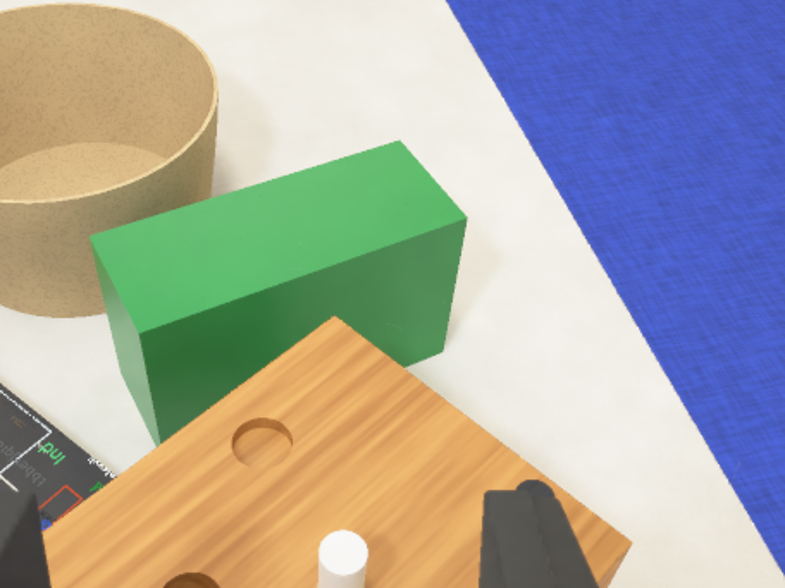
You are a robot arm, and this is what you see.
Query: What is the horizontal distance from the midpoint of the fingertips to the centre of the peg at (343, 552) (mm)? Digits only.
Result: 34
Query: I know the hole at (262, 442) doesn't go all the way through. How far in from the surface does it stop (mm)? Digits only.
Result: 5
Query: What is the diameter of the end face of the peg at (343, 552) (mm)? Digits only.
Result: 11
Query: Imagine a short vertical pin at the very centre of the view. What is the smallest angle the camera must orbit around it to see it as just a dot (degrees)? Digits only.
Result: 43
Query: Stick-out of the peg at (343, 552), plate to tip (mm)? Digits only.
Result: 23
